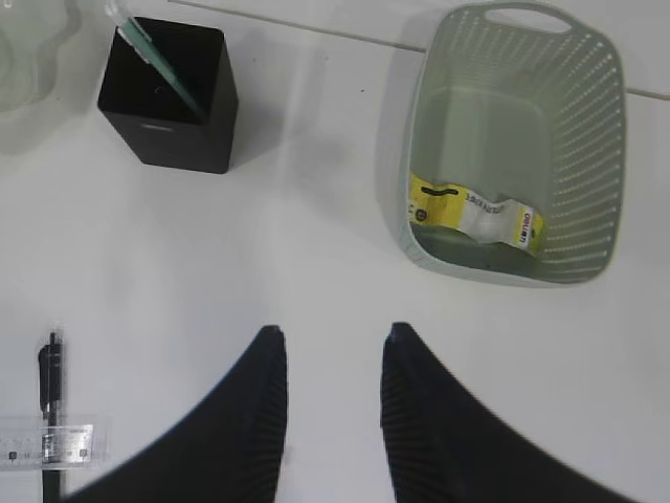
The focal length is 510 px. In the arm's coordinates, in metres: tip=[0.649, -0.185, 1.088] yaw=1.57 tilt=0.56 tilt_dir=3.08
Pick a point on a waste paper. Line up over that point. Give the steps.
Waste paper: at (476, 213)
Spot straight below the gripper: (310, 311)
Error right in the image ≈ 0.142 m
Error up in the image ≈ 0.082 m
Image right, in the arm's axes = (cos(yaw), sin(yaw)) = (cos(1.57), sin(1.57)) = (0.001, 1.000)
Image up, in the arm's axes = (-sin(yaw), cos(yaw)) = (-1.000, 0.001)
Move = error right × image right + error up × image up = 0.142 × (0.001, 1.000) + 0.082 × (-1.000, 0.001) = (-0.082, 0.142) m
Target = tip + move = (0.649, -0.185) + (-0.082, 0.142) = (0.567, -0.043) m
Length of the move = √((-0.082)² + 0.142²) = 0.164 m
Lined up before the move (within 0.02 m)? 0.164 ≥ 0.02, so no
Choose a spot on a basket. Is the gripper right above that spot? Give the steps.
Basket: at (602, 158)
Spot straight below the gripper: (310, 311)
Error right in the image ≈ 0.223 m
Error up in the image ≈ 0.115 m
Image right, in the arm's axes = (cos(yaw), sin(yaw)) = (cos(1.57), sin(1.57)) = (0.001, 1.000)
Image up, in the arm's axes = (-sin(yaw), cos(yaw)) = (-1.000, 0.001)
Move = error right × image right + error up × image up = 0.223 × (0.001, 1.000) + 0.115 × (-1.000, 0.001) = (-0.115, 0.223) m
Target = tip + move = (0.649, -0.185) + (-0.115, 0.223) = (0.534, 0.038) m
Length of the move = √((-0.115)² + 0.223²) = 0.251 m
Lined up (within 0.02 m)? 0.251 ≥ 0.02, so no
